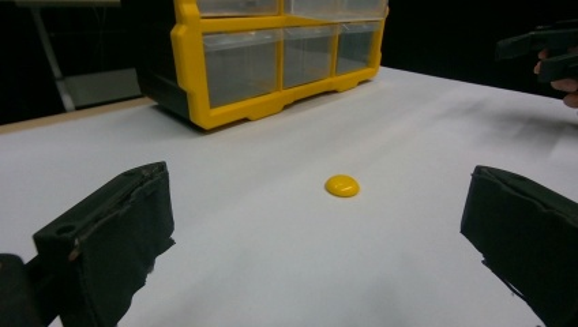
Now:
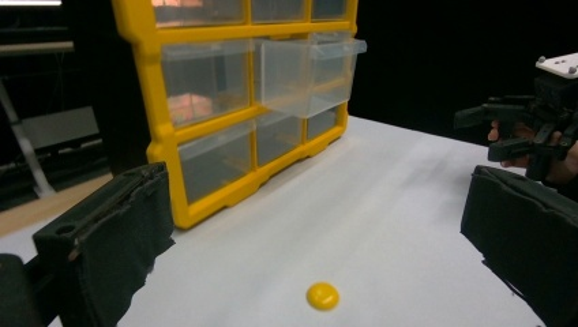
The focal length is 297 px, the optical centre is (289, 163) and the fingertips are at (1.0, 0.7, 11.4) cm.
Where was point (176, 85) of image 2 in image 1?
out of view
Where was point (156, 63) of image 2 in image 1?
out of view
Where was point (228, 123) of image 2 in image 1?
[255, 25]
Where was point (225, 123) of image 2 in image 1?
[252, 25]
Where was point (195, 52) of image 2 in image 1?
out of view
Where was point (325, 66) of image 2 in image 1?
out of view
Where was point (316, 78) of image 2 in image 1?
out of view
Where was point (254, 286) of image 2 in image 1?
[270, 175]
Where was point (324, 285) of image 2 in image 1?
[345, 177]
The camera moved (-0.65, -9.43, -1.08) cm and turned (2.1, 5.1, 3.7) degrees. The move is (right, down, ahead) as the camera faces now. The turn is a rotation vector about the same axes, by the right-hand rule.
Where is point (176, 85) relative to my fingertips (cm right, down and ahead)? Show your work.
Match in image 1: out of view, so can't triangulate
Estimated depth: about 28.8 cm
Right of the camera = (x - centre x) * depth / focal length = (176 - 289) * 28.8 / 297 = -11.0 cm
Down from the camera = (y - centre y) * depth / focal length = (85 - 163) * 28.8 / 297 = -7.6 cm
From the fingertips = (right, down, depth) - fingertips = (-11.0, -7.6, 28.8) - (1.0, 0.7, 11.4) = (-12.0, -8.3, 17.4) cm
Would closing now pinch that exact spot? no
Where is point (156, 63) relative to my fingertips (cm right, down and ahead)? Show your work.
Match in image 1: out of view, so can't triangulate
Estimated depth: about 25.9 cm
Right of the camera = (x - centre x) * depth / focal length = (156 - 289) * 25.9 / 297 = -11.6 cm
Down from the camera = (y - centre y) * depth / focal length = (63 - 163) * 25.9 / 297 = -8.7 cm
From the fingertips = (right, down, depth) - fingertips = (-11.6, -8.7, 25.9) - (1.0, 0.7, 11.4) = (-12.6, -9.4, 14.5) cm
Would closing now pinch that exact spot? no
